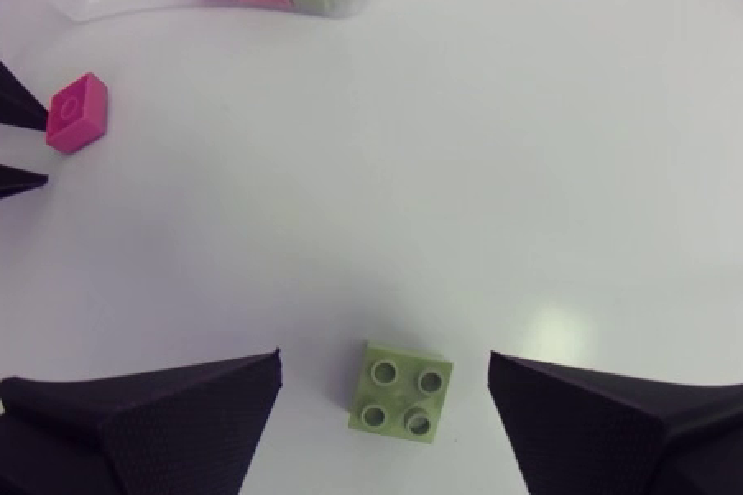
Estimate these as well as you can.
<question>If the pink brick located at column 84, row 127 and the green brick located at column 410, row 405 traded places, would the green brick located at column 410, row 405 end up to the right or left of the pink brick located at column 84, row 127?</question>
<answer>left</answer>
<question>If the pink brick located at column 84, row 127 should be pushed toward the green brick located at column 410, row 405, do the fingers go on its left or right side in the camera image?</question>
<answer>left</answer>
